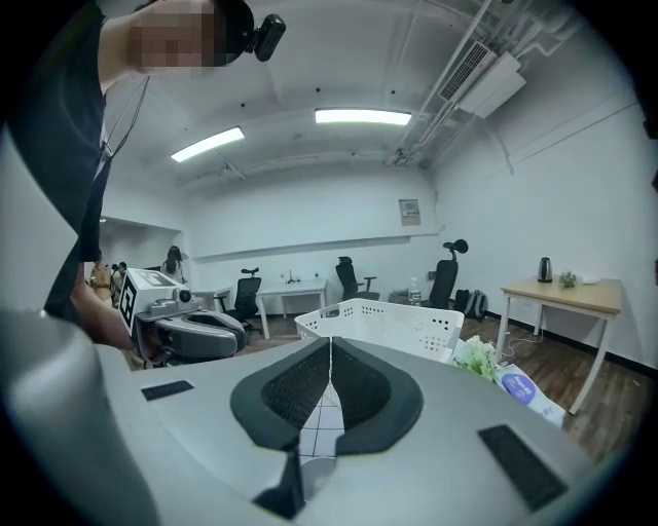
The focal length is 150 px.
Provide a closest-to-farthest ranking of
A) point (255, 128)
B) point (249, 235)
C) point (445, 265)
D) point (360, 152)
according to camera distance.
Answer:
point (445, 265) → point (255, 128) → point (360, 152) → point (249, 235)

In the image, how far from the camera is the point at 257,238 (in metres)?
2.958

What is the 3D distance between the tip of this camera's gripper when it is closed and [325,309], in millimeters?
375

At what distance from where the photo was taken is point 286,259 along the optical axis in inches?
119.80

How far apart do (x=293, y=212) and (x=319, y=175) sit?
0.937m

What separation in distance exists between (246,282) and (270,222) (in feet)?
4.121

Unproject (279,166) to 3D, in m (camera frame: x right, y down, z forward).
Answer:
(-1.055, -1.979, 2.821)

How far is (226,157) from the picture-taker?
2283 mm

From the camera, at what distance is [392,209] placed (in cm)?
296.8

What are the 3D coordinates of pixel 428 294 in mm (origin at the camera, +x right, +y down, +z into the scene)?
(2145, 695, 3044)

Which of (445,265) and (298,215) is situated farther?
(298,215)

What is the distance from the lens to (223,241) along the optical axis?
2946 millimetres

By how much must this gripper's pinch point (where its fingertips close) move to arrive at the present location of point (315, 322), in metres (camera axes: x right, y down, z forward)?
(-0.038, 0.123, 0.335)

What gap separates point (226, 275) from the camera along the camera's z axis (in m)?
3.030

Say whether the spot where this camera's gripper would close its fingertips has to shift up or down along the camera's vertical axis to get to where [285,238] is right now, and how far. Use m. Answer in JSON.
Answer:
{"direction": "up", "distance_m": 0.523}

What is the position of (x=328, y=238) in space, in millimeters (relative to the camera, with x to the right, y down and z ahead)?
(-36, -463, 2978)

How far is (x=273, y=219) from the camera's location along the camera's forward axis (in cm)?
294.9

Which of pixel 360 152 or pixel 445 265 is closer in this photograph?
pixel 445 265

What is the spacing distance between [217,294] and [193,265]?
4.077ft

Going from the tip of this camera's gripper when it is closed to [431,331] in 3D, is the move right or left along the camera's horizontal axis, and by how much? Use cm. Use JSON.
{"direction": "right", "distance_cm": 27.2}

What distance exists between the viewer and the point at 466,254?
2.310 meters

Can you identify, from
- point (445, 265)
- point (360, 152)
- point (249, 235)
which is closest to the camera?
point (445, 265)

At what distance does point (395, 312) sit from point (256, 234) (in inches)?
122.89

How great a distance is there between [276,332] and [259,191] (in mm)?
2775

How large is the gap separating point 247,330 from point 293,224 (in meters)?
2.116

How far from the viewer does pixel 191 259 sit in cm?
294.3

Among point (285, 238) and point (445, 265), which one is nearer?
point (445, 265)
